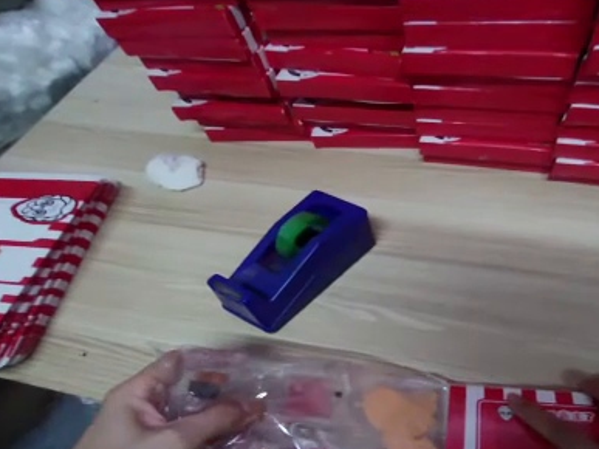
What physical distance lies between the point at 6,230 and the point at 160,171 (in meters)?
0.17

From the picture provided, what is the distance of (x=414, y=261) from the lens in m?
0.42

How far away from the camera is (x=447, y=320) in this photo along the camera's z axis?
1.240ft

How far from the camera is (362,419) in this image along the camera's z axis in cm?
30.4

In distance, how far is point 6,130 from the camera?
937 mm

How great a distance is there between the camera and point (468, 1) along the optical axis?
35.8cm

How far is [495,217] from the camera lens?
441mm

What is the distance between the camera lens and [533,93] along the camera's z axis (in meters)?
0.41

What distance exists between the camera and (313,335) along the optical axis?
40.4 cm

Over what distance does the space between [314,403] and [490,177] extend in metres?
0.34

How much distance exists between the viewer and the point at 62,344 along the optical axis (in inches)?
17.83

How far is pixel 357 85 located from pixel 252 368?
1.120 ft

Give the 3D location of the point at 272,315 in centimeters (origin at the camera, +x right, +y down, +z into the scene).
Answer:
(-2.0, 10.0, 39.9)

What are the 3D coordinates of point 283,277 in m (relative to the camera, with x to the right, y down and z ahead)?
(-0.011, 0.058, 0.406)

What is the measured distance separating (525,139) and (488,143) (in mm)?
33

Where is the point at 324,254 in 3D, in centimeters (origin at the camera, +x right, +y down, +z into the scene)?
(2.3, 3.4, 40.6)
